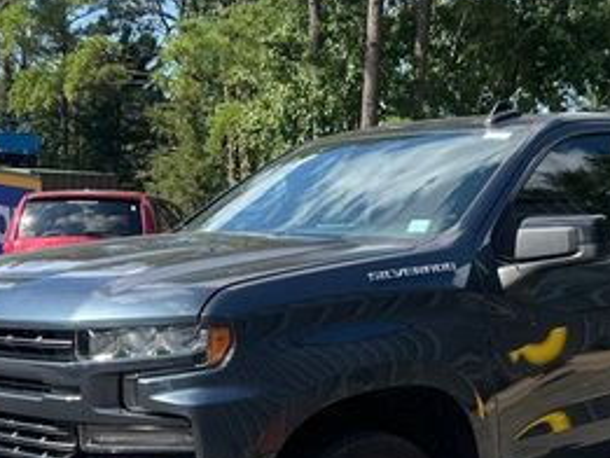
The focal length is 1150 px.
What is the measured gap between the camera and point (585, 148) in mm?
4737

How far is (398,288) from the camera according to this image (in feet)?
12.3

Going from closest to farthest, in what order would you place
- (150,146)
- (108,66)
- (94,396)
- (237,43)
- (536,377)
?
(94,396) → (536,377) → (237,43) → (108,66) → (150,146)

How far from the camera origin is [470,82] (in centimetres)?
2290

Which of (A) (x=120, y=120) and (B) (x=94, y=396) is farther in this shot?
(A) (x=120, y=120)

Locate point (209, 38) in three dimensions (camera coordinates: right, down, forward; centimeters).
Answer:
(-192, -384, 2412)

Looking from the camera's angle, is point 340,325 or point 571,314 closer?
point 340,325

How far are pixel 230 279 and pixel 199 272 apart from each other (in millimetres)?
165

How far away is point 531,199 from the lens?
4360 millimetres

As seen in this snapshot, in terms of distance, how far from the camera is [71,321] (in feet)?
11.1

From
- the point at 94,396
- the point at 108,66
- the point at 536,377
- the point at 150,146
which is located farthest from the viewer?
the point at 150,146

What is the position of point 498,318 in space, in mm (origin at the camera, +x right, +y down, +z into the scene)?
(684, 317, 4015)

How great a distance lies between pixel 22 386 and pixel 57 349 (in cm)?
22

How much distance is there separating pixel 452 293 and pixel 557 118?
1.17m

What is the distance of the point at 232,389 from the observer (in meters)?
3.30

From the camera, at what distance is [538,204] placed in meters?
4.38

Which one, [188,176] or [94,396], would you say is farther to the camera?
[188,176]

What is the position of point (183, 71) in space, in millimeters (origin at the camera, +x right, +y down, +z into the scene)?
(-2713, -3516, 26667)

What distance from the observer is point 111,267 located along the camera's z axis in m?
3.82

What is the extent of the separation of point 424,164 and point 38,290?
1.73 meters

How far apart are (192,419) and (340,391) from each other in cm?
51

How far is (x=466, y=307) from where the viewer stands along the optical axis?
12.9 feet

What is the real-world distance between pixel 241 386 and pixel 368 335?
509mm
